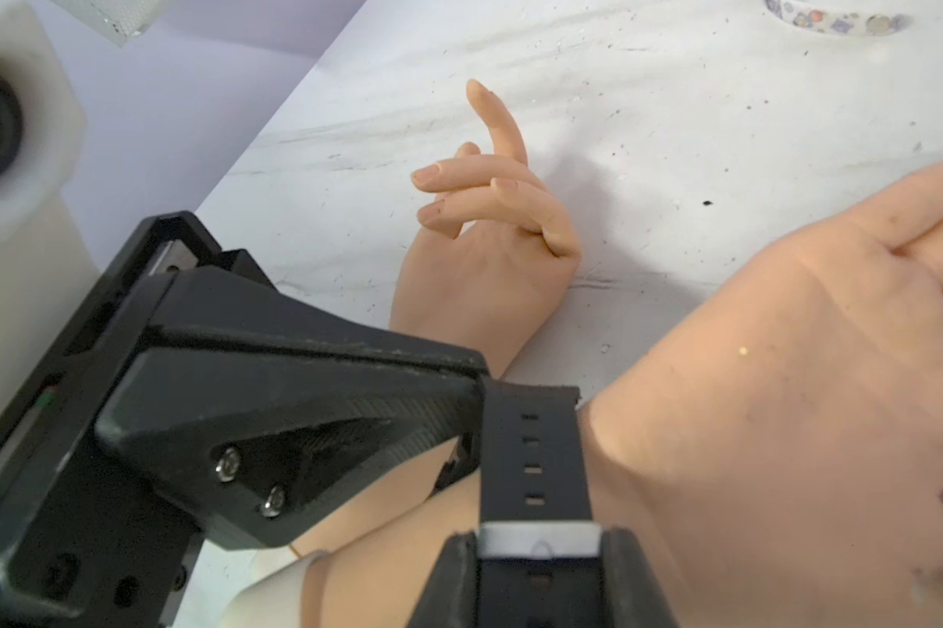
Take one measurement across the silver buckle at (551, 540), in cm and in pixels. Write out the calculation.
True size ≈ 2.0 cm
Endpoints: (478, 541), (600, 540)
Size in the image = √((600 − 478)² + (541 − 540)²) = 122 px
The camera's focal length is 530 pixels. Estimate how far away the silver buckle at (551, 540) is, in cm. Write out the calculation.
Depth = focal length × true size ÷ size in the image = 530 × 2.0 ÷ 122 = 8.7 cm
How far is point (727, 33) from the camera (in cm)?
26.7
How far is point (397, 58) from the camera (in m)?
0.448
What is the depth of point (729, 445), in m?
0.122
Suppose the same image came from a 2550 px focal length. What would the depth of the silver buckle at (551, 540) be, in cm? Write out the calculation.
Depth = focal length × true size ÷ size in the image = 2550 × 2.0 ÷ 122 = 41.8 cm
